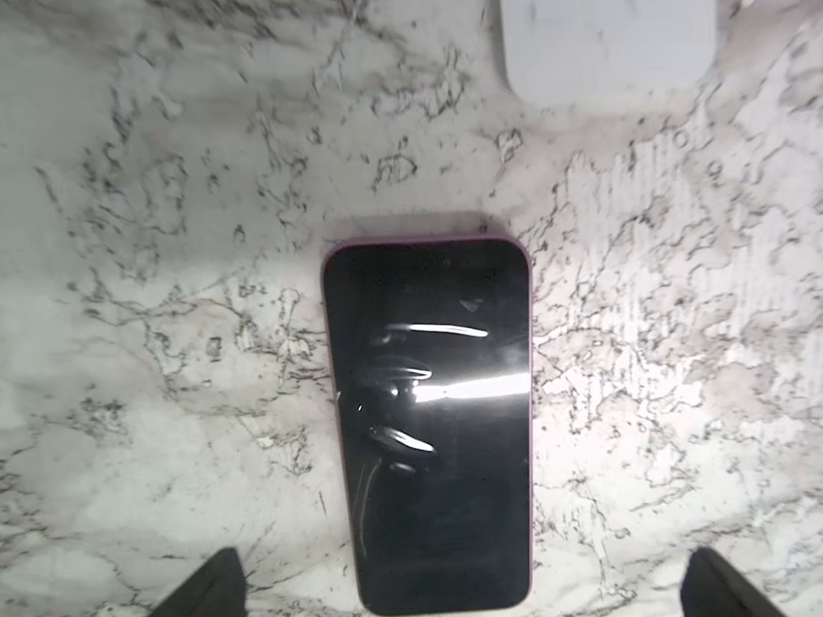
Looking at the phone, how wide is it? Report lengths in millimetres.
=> 68 mm.
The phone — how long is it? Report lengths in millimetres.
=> 143 mm.
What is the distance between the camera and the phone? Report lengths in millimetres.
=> 163 mm.
